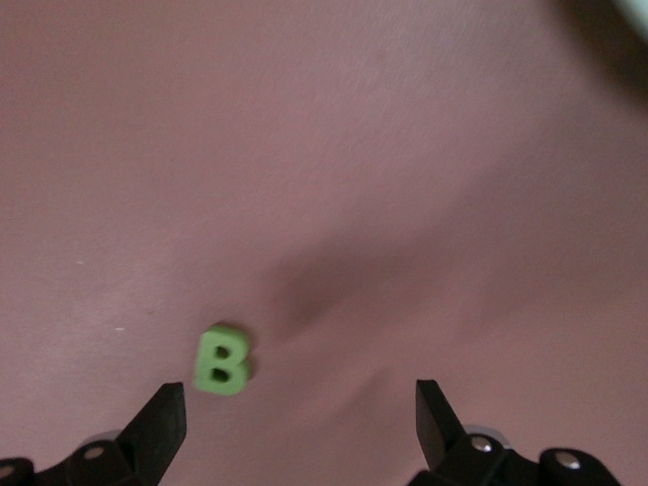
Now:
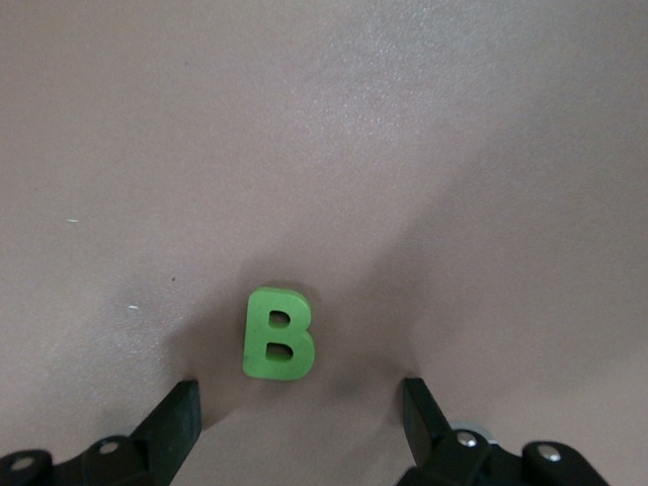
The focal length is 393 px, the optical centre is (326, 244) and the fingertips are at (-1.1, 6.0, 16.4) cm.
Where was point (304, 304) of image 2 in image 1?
[242, 342]
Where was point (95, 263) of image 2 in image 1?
[93, 294]
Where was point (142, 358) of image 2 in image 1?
[123, 366]
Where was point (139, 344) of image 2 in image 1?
[122, 356]
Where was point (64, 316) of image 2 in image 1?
[68, 328]
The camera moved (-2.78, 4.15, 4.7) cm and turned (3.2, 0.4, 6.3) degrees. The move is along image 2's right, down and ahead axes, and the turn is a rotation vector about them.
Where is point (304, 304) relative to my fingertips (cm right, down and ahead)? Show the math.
In image 1: (242, 342)
Lens distortion: small
Without the rotation = (242, 342) rotated by (-3.2, -0.4, -6.3) degrees = (250, 375)
Shift in y = 375 − 304 = 71 px
Pixels from centre = 375 − 244 = 131 px
Depth = (focal length × move down − pixels from centre × move ahead) / shift = (393 × 4.15 − 131 × 4.7) / 71 = (1630.95 − 615.7) / 71 = 1015.25 / 71 = 14.3 cm
Right of the camera = (x − centre x) × depth / focal length = (304 − 326) × 14.3 / 393 = -0.8 cm
Down from the camera = (y − centre y) × depth / focal length = (304 − 244) × 14.3 / 393 = 2.2 cm
Offset = (right, down, depth) − fingertips = (-0.8, 2.2, 14.3) − (-1.1, 6.0, 16.4) = (0.3, -3.8, -2.1) cm
Between the fingers? no
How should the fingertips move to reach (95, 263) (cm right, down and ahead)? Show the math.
In image 1: (93, 294)
Lens distortion: small
Without the rotation = (93, 294) rotated by (-3.2, -0.4, -6.3) degrees = (95, 343)
Shift in y = 343 − 263 = 80 px
Pixels from centre = 343 − 244 = 99 px
Depth = (focal length × move down − pixels from centre × move ahead) / shift = (393 × 4.15 − 99 × 4.7) / 80 = (1630.95 − 465.3) / 80 = 1165.65 / 80 = 14.6 cm
Right of the camera = (x − centre x) × depth / focal length = (95 − 326) × 14.6 / 393 = -8.6 cm
Down from the camera = (y − centre y) × depth / focal length = (263 − 244) × 14.6 / 393 = 0.7 cm
Offset = (right, down, depth) − fingertips = (-8.6, 0.7, 14.6) − (-1.1, 6.0, 16.4) = (-7.5, -5.3, -1.8) cm
Between the fingers? no
